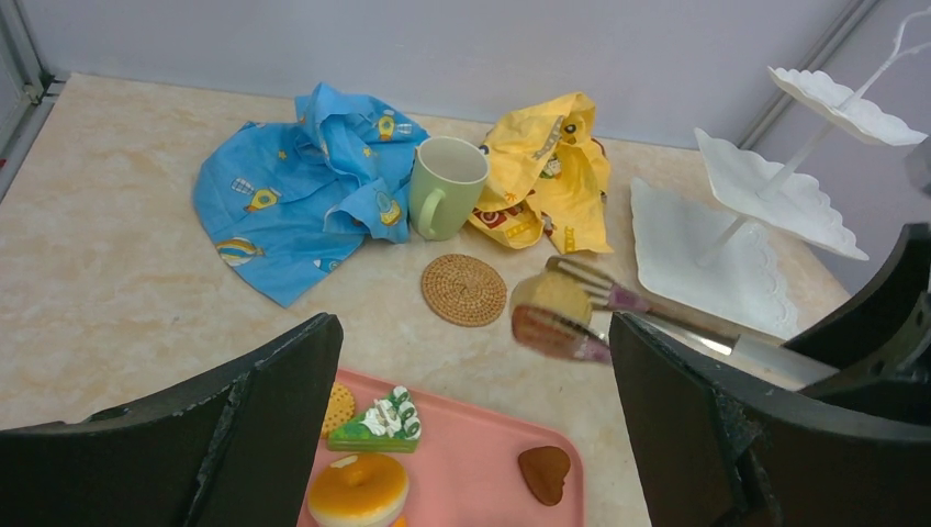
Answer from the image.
if the gripper stays where it is, does the brown heart cookie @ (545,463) have to go left to line up with it? Yes.
The brown heart cookie is where the round yellow pastry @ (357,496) has to end up. Which way does it move, left or right? right
